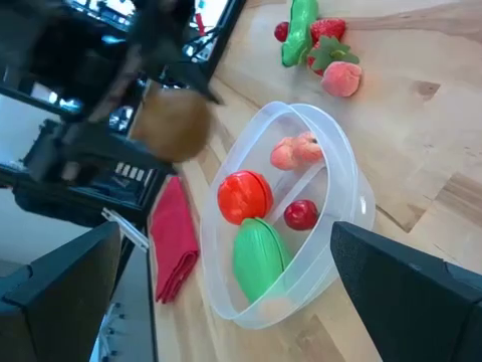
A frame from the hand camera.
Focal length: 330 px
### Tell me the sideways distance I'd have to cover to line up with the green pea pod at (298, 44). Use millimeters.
Probably 90 mm right.

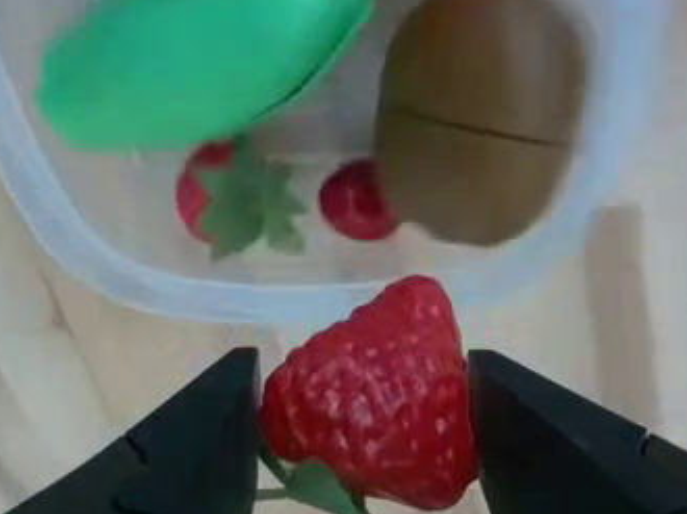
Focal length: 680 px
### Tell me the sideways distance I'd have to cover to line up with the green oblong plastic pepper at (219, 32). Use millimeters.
Probably 35 mm left.

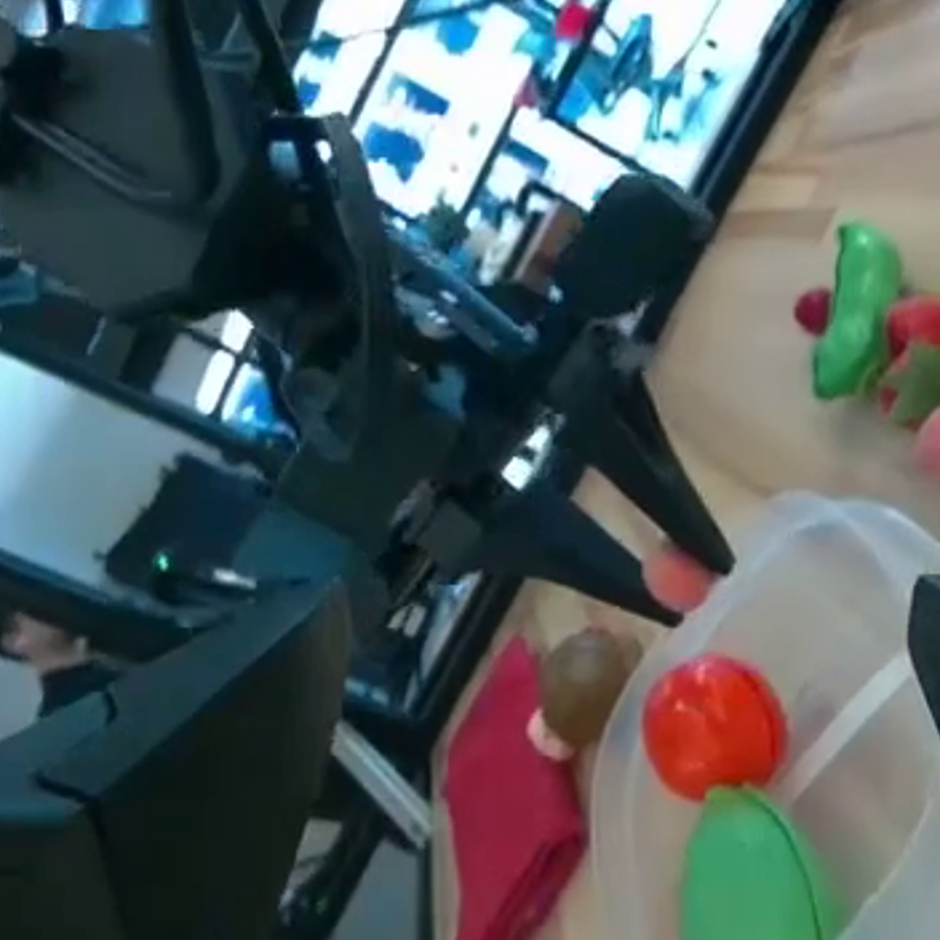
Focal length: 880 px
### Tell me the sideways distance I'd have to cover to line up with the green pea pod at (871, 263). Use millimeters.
Probably 127 mm right.

